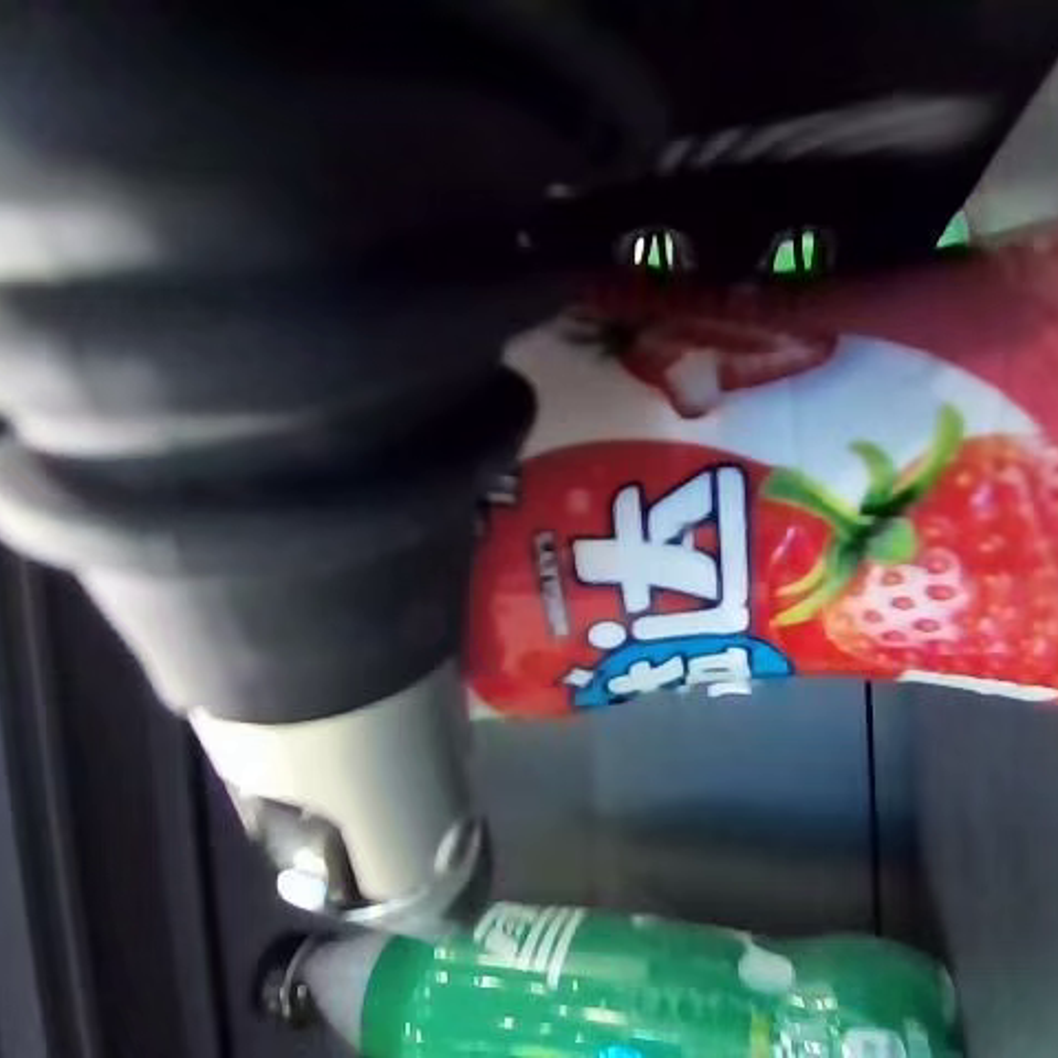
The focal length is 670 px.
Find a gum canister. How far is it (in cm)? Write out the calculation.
Location: (942, 530)
Edge pixels: (839, 281), (850, 675)
Span in the image = sqrt((850 - 839)**2 + (675 - 281)**2) = 394 px
Real span ~ 4.7 cm
Depth = focal length * real span / span in the image = 670 * 4.7 / 394 = 8.0 cm
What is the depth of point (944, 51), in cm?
7.1
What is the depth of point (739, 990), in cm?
17.8
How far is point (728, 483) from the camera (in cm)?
7.8
